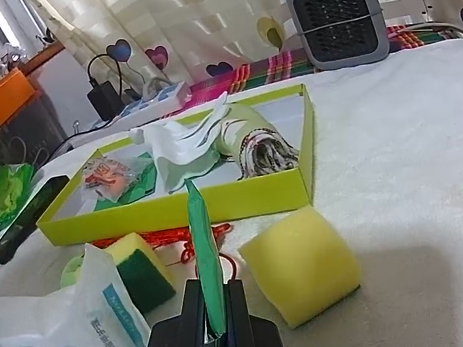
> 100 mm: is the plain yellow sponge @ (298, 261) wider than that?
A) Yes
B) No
B) No
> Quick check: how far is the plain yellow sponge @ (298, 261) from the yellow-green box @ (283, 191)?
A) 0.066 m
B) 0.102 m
A) 0.066 m
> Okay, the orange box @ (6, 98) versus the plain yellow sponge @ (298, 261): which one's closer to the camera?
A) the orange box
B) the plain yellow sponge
B) the plain yellow sponge
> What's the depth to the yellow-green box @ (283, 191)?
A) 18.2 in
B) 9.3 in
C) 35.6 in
B) 9.3 in
